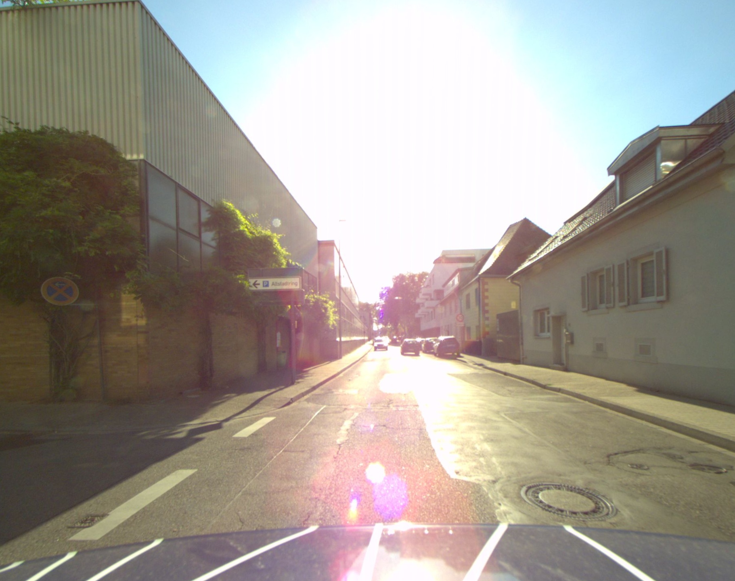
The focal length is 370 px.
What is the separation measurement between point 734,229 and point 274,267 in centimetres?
1232

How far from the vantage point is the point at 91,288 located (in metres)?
8.01

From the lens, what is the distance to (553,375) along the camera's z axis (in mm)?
12559

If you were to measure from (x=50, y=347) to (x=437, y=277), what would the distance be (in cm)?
5449

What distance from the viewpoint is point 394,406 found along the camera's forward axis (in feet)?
27.9

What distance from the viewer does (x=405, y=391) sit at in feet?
34.6

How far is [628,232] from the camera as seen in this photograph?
10044 mm

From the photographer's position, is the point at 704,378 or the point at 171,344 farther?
the point at 171,344

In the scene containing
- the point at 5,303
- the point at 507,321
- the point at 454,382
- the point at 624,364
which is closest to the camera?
the point at 5,303

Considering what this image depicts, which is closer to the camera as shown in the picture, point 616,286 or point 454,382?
point 616,286

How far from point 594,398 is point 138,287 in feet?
34.2

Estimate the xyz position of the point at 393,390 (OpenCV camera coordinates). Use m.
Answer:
(0.81, 3.03, 10.79)

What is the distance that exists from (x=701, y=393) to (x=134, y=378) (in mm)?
12206

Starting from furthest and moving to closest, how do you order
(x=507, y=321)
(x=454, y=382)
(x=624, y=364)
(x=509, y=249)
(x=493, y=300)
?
(x=509, y=249)
(x=493, y=300)
(x=507, y=321)
(x=454, y=382)
(x=624, y=364)

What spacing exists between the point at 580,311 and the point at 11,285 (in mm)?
15340

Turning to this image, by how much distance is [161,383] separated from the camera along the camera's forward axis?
8645 millimetres

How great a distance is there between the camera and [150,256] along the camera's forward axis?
8.85 metres

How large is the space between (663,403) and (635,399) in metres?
0.57

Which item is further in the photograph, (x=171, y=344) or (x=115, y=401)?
(x=171, y=344)

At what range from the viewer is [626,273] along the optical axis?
9.88 meters

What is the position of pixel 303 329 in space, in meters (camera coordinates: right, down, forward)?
(-3.25, 2.06, 18.98)

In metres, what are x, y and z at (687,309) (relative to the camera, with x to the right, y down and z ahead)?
(6.97, 0.42, 7.76)

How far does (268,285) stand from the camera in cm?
1198
